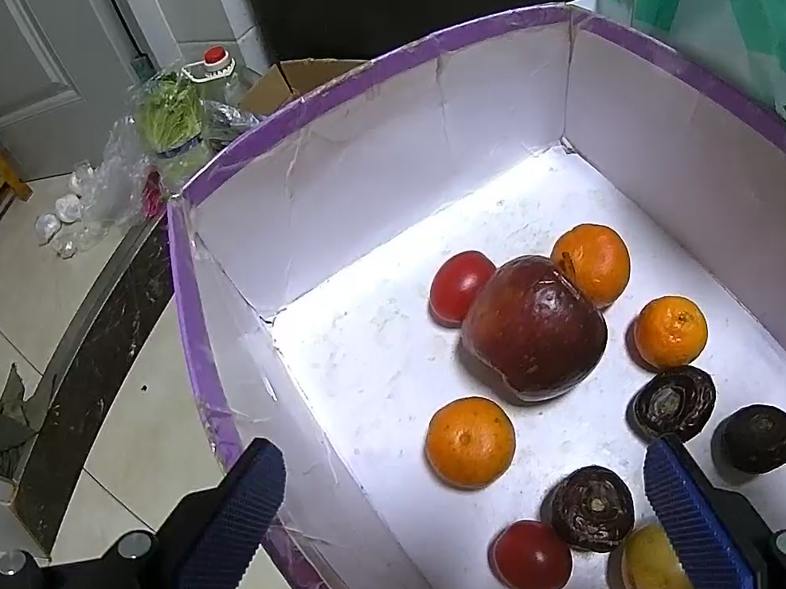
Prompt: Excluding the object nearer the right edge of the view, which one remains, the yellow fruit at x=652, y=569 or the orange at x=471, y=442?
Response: The orange

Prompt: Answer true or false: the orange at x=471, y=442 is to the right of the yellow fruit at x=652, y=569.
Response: False

